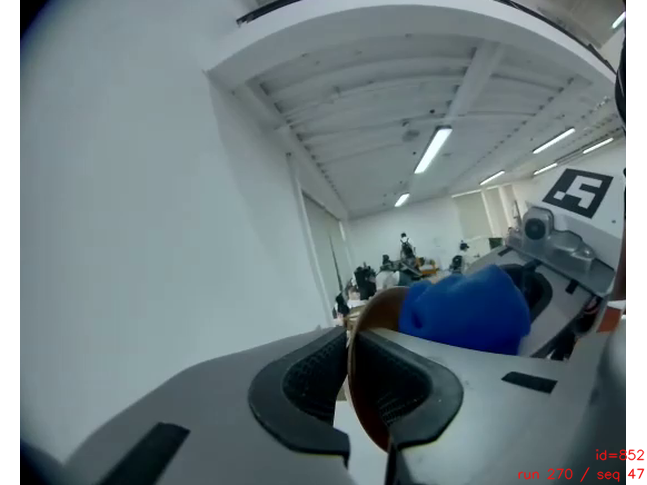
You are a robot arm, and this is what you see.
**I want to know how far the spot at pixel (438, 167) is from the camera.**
3.07 m.

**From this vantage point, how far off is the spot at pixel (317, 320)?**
1.37 m.

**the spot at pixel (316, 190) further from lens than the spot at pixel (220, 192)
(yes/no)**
Yes.

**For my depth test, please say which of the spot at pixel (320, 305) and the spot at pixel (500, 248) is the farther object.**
The spot at pixel (320, 305).

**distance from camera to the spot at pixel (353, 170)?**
2.78 m.

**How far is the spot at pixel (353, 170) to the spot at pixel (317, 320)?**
2.46 m.

